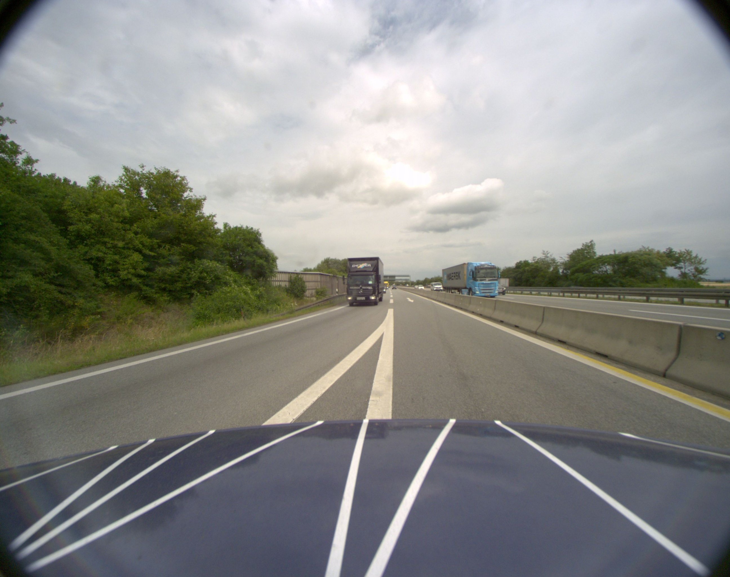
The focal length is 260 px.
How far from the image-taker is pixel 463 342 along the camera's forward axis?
7.05 meters

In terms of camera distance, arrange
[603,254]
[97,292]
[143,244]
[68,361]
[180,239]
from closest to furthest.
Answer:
[68,361] < [97,292] < [143,244] < [180,239] < [603,254]

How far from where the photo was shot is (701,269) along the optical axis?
47.2 meters

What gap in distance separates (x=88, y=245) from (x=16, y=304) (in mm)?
4519

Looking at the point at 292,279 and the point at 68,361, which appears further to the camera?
the point at 292,279

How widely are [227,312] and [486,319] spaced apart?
12.8 meters

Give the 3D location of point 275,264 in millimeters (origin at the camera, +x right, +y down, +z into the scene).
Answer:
(-6630, -1973, 18753)

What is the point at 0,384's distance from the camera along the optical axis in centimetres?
466

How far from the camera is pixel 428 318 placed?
12.4 meters

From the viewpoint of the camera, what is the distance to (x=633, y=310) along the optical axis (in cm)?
1335

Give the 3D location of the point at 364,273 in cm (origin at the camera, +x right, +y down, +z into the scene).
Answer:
(-17, -137, 1966)

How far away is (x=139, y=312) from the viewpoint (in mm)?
11495

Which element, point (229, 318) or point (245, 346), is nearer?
point (245, 346)

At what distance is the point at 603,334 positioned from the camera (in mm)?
5194

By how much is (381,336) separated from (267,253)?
41.2ft

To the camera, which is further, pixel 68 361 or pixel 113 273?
pixel 113 273

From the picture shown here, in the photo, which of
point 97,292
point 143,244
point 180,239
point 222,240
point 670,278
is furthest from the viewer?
point 670,278

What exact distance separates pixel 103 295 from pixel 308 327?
29.8ft

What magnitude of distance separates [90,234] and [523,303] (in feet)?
83.1

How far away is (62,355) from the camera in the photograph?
7.50m

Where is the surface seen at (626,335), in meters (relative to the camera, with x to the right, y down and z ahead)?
(4.74, 0.81, 4.66)

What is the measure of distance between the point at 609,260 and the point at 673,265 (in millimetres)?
9832

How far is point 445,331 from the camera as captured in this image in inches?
357
